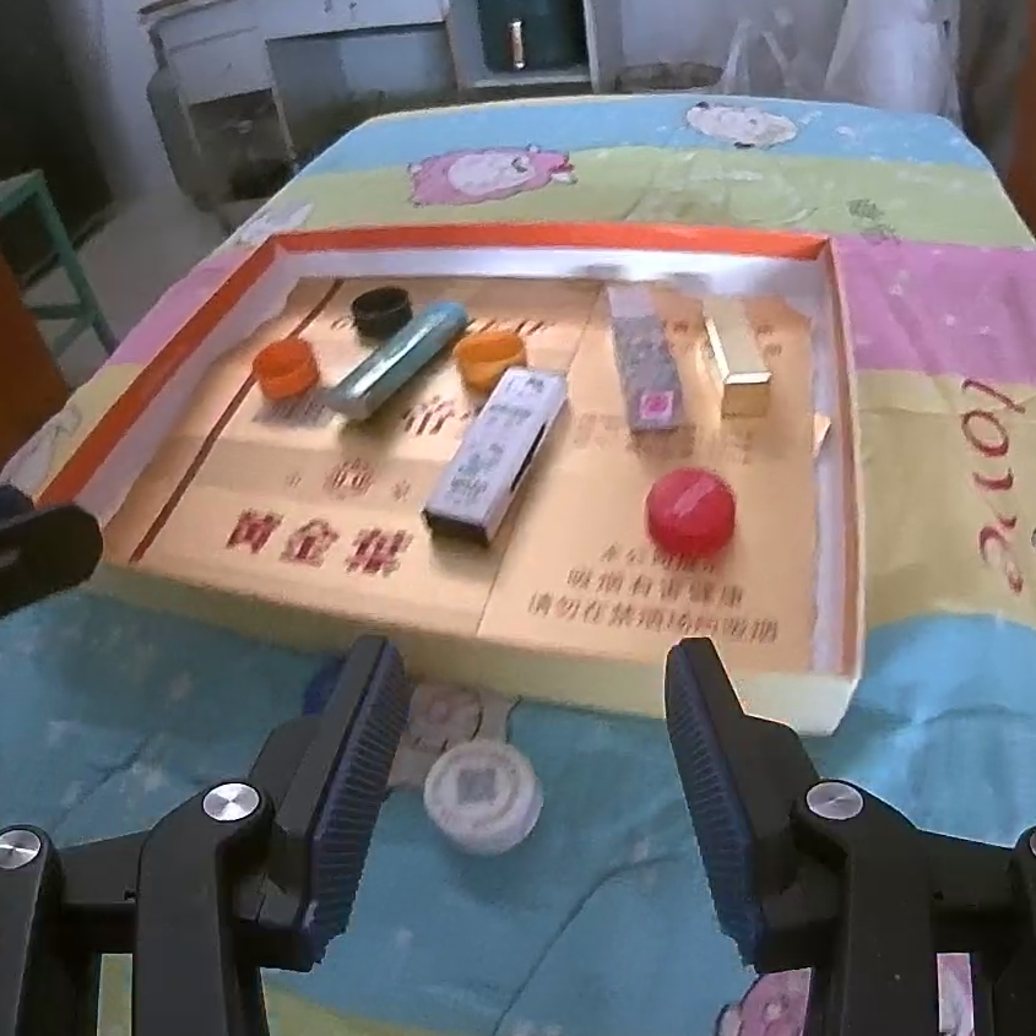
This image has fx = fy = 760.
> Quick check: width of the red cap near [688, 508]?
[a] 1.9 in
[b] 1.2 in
b
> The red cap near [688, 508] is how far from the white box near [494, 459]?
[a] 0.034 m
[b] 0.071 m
b
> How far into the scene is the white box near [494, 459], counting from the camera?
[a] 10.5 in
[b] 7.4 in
a
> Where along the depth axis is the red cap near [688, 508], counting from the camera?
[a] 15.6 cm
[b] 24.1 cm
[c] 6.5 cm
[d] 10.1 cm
b
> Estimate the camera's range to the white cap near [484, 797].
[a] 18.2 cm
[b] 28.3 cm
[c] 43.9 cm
a
